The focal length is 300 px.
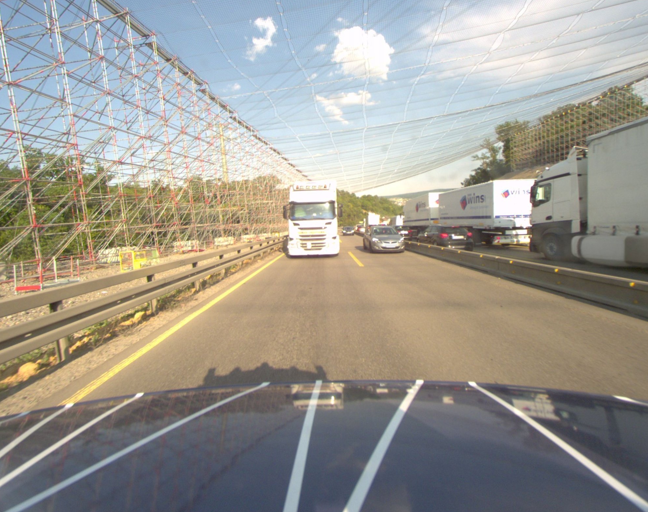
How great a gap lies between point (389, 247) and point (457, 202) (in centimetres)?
677

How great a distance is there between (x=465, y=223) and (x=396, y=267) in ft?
31.9

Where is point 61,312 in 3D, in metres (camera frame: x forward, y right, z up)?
(3.65, -3.20, -0.68)

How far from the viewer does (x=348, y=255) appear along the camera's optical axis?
16.6 m

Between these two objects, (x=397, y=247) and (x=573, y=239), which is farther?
(x=397, y=247)

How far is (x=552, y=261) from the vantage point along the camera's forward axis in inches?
433

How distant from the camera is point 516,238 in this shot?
15.6 metres

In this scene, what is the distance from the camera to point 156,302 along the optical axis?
5254 millimetres

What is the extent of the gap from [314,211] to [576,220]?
10745mm

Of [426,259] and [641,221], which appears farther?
[426,259]

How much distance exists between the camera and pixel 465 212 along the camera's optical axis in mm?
18435

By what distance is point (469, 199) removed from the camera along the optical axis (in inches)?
697

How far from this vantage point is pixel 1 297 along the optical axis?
9.56 m

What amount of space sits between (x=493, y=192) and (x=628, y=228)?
7515 millimetres

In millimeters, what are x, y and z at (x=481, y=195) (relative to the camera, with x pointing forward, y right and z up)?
(16428, 8720, 3396)

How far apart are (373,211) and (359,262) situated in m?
61.5

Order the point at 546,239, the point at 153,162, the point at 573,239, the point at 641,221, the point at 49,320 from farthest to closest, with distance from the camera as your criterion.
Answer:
the point at 153,162, the point at 546,239, the point at 573,239, the point at 641,221, the point at 49,320

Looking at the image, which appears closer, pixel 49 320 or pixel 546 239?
pixel 49 320

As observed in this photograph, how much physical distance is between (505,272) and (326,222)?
765 centimetres

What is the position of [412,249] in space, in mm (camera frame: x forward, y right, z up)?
(16552, 4857, 373)

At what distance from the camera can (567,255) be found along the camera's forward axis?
404 inches

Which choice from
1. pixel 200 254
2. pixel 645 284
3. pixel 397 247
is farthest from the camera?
pixel 200 254

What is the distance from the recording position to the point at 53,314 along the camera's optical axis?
354cm
